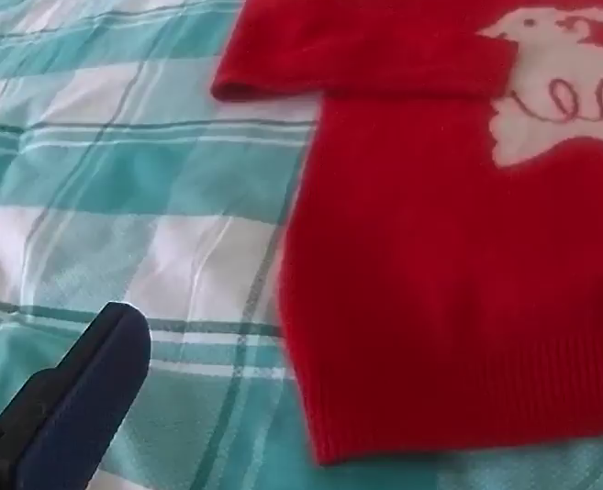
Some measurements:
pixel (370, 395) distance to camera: 8.9 inches
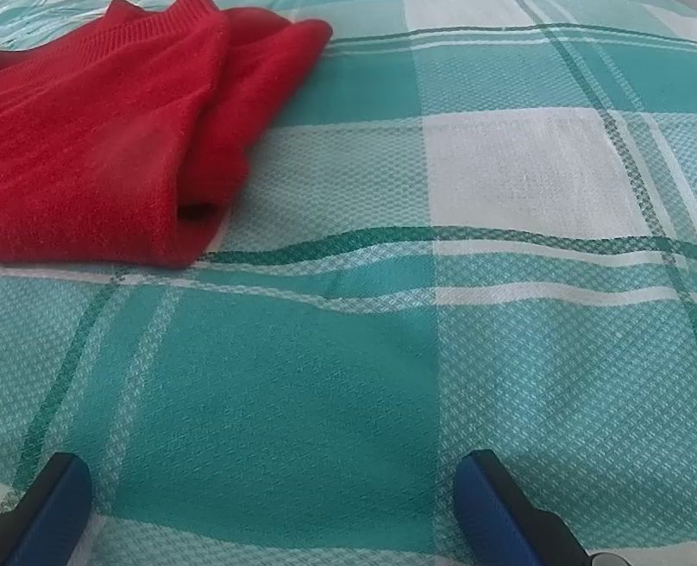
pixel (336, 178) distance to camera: 7.5 inches
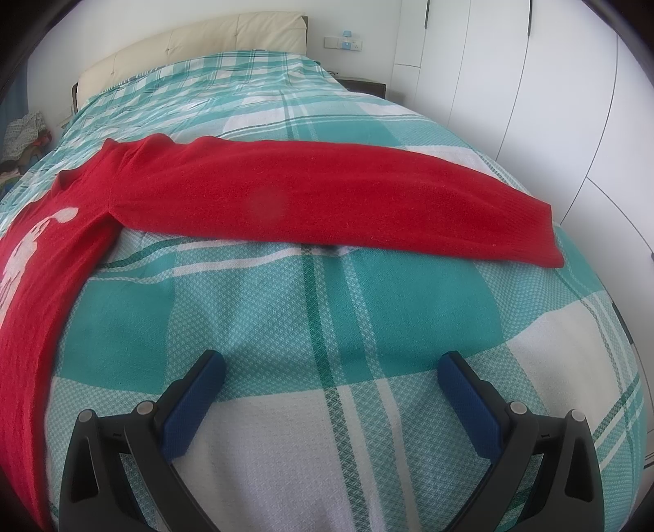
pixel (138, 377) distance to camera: 3.4 inches
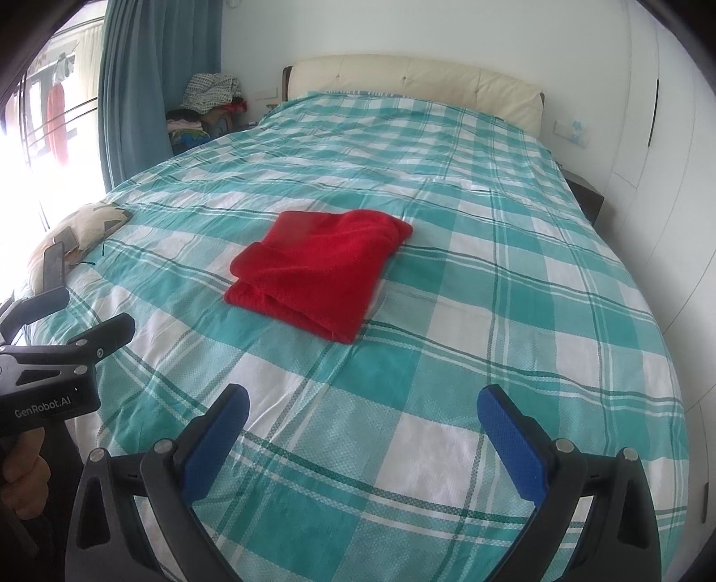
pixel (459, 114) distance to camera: 44.2 inches
